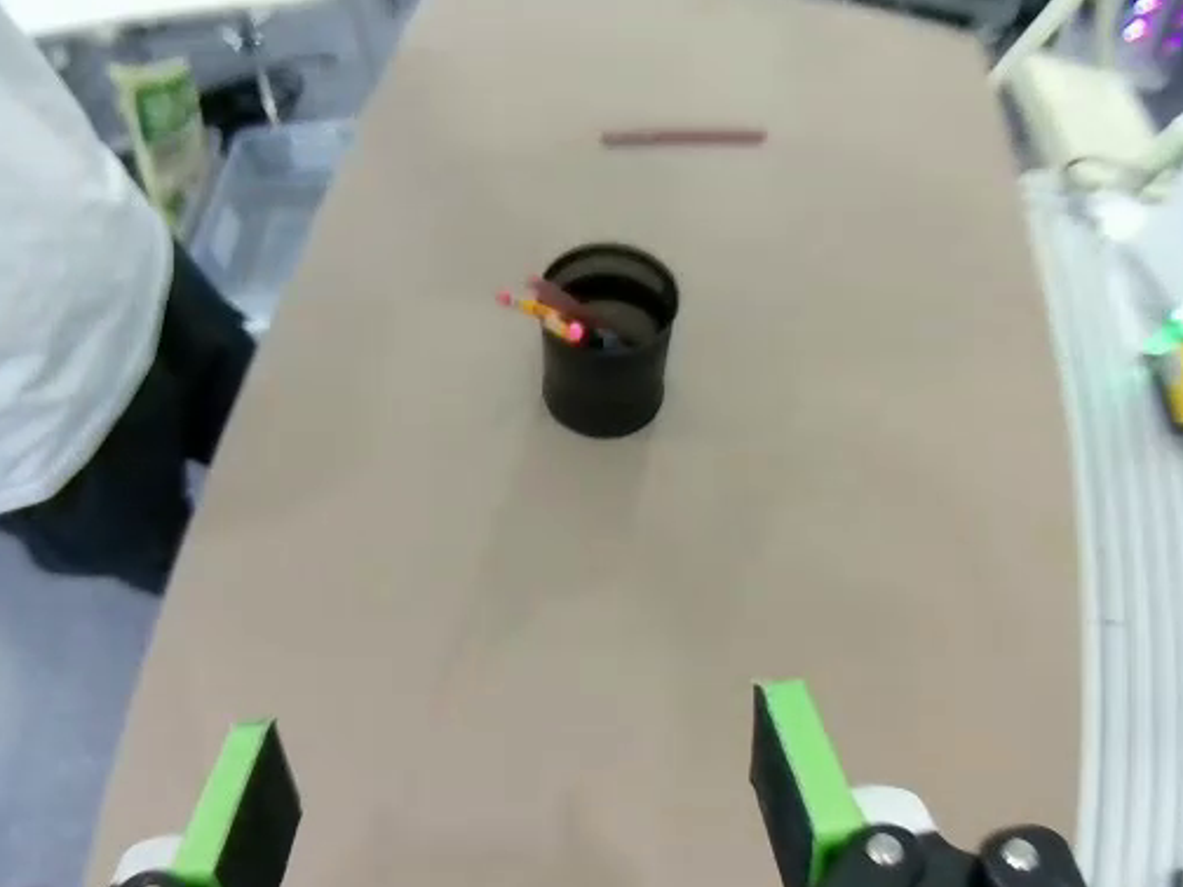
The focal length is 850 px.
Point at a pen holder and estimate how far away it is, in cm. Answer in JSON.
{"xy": [606, 381], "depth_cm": 49.3}
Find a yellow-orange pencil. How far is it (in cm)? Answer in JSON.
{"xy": [555, 322], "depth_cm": 44.5}
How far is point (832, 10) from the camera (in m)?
0.750
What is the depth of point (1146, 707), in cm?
56.2
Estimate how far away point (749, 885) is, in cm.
42.7
